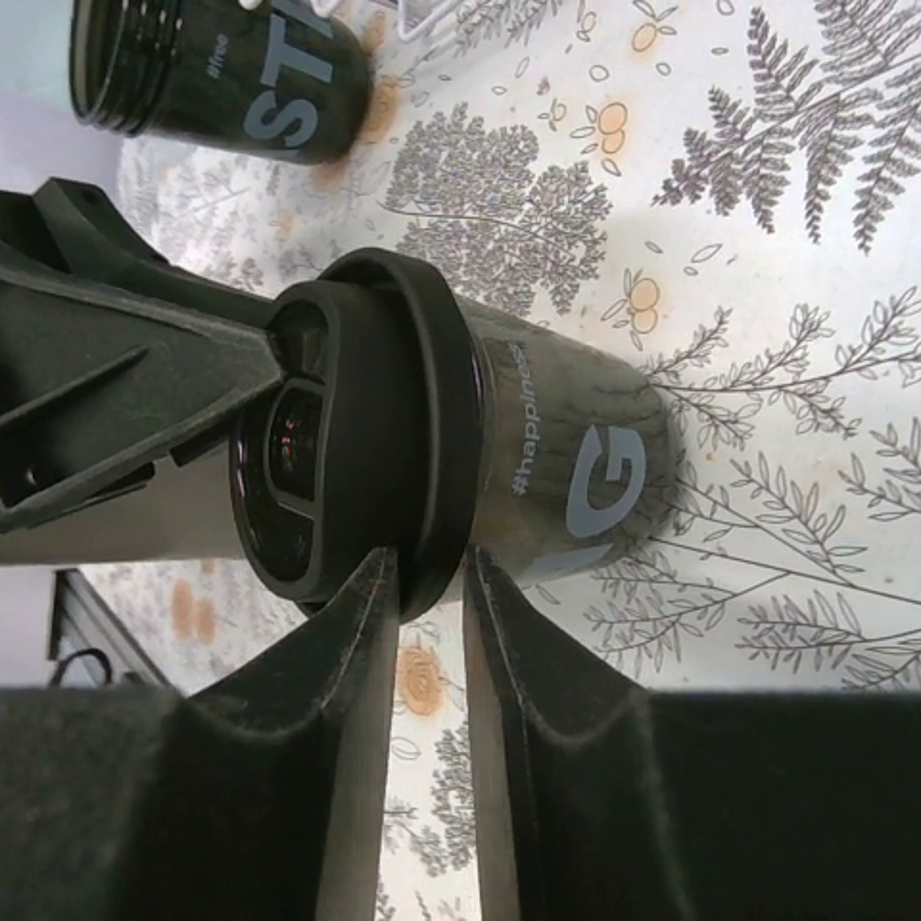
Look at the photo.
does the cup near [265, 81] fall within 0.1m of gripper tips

nope

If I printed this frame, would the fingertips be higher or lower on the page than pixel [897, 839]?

higher

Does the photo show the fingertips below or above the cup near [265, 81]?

below

